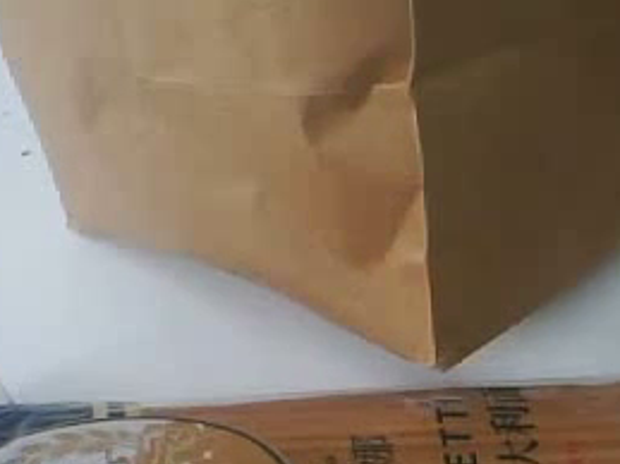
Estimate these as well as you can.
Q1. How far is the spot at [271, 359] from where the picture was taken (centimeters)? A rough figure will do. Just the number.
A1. 32

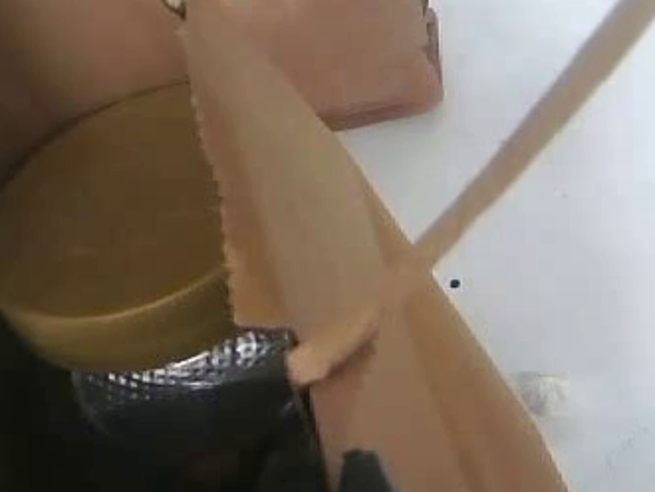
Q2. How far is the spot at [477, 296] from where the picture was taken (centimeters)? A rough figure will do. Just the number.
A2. 43

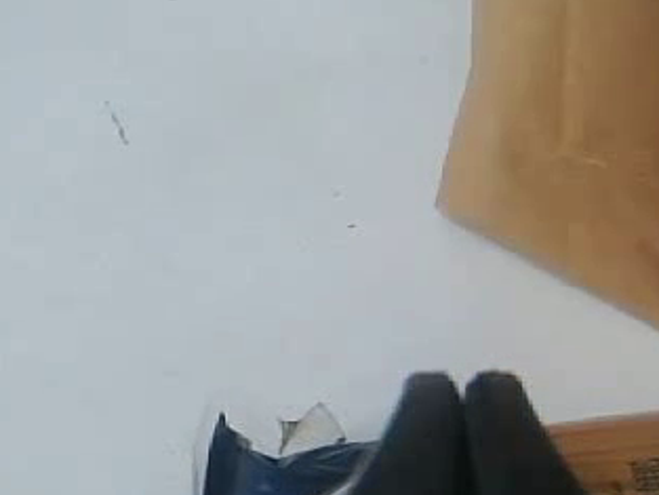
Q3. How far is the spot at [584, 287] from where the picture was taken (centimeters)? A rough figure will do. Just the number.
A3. 37

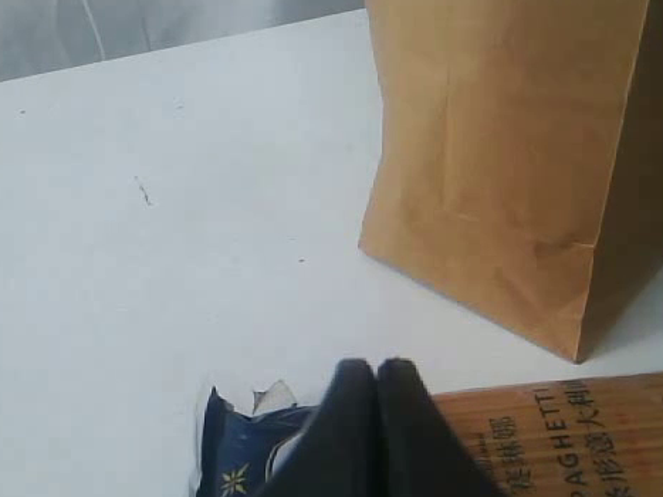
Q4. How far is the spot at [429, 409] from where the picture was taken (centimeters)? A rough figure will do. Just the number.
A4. 10

